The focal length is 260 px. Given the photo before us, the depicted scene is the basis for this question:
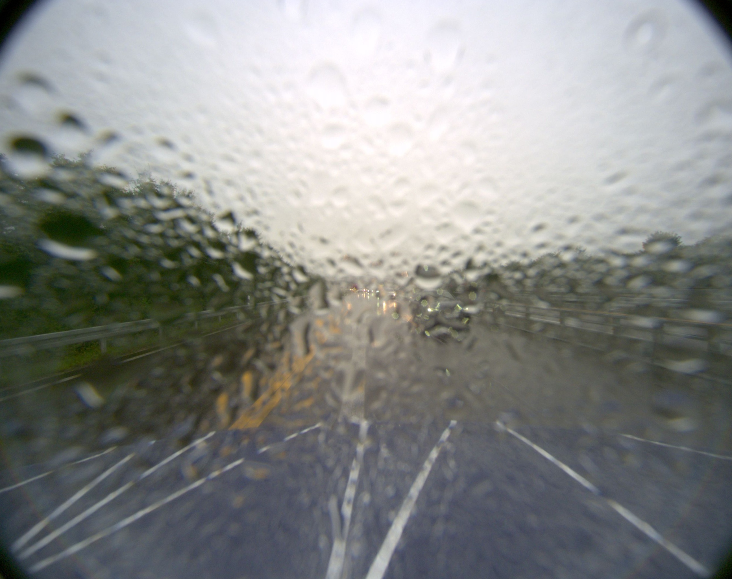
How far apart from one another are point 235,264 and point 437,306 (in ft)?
63.6

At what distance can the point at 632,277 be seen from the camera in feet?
117

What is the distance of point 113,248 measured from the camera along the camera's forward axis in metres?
10.8

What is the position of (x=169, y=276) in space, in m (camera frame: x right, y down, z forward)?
(-10.79, -0.86, 13.98)

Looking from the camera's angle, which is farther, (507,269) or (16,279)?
(507,269)

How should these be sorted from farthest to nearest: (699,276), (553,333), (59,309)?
1. (699,276)
2. (59,309)
3. (553,333)

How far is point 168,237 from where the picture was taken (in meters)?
14.1

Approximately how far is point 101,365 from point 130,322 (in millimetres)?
5487

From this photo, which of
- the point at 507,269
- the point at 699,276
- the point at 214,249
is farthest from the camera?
the point at 507,269

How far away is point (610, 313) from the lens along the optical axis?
1347 centimetres

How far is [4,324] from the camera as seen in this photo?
7163 mm

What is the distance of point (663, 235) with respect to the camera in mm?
34000

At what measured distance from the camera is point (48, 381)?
528 cm

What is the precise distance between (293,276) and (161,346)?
42.0 meters

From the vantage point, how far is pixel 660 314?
36.4 feet

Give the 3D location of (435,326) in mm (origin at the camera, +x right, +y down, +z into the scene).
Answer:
(2810, 1419, 10621)

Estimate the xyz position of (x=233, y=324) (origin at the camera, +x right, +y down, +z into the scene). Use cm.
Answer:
(-703, 172, 1354)

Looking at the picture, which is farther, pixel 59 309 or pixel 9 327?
pixel 59 309

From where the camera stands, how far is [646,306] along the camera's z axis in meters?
11.5

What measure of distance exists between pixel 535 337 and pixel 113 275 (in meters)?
17.1

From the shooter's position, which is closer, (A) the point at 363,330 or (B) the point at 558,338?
(B) the point at 558,338

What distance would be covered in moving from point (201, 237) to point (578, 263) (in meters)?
58.1

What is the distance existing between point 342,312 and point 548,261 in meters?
52.8
